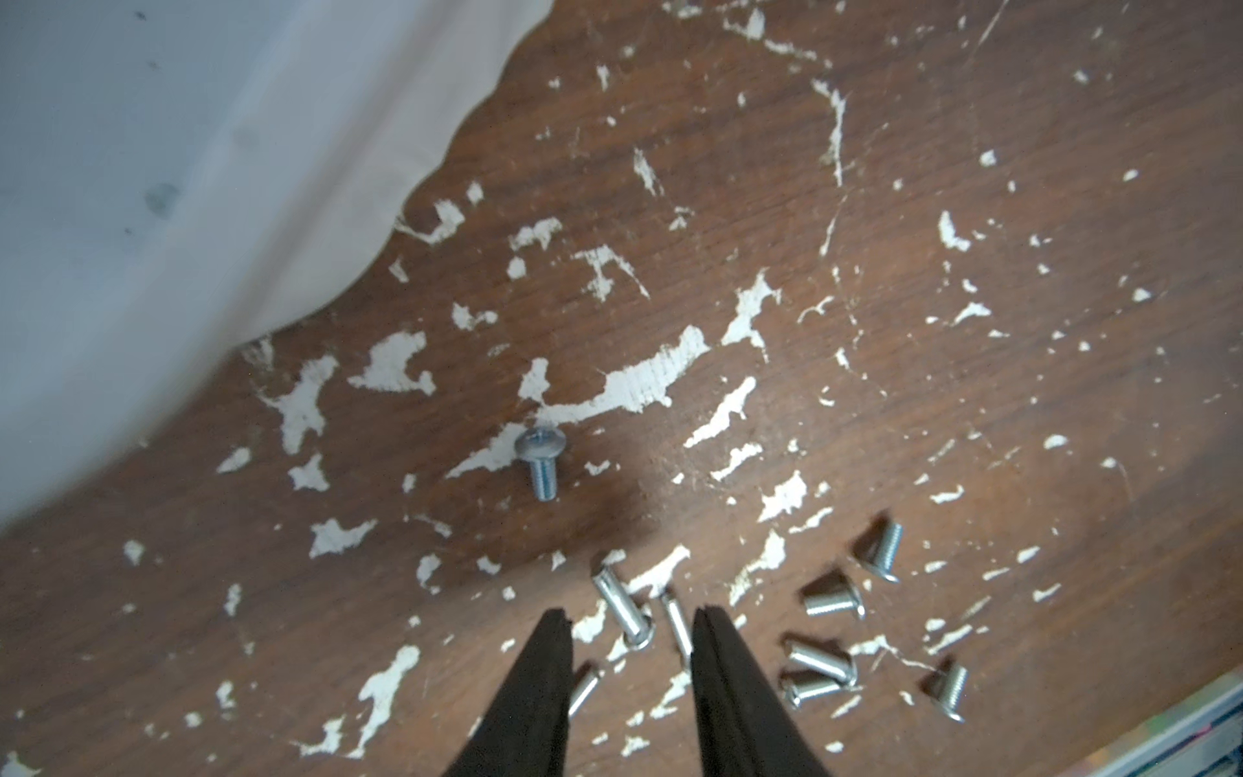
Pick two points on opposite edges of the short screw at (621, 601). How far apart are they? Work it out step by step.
True size ≈ 2.4 cm
Endpoints: (602, 565), (646, 646)
Apparent size = sqrt((646 - 602)^2 + (646 - 565)^2) = 92 px
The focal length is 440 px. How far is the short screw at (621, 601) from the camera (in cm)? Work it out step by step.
Depth = focal length * true size / apparent size = 440 * 2.4 / 92 = 11.5 cm
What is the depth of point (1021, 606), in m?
0.153
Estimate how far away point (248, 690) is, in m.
0.105
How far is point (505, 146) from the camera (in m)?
0.090
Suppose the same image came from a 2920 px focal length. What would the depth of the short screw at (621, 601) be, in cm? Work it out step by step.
Depth = focal length * true size / apparent size = 2920 * 2.4 / 92 = 76.2 cm
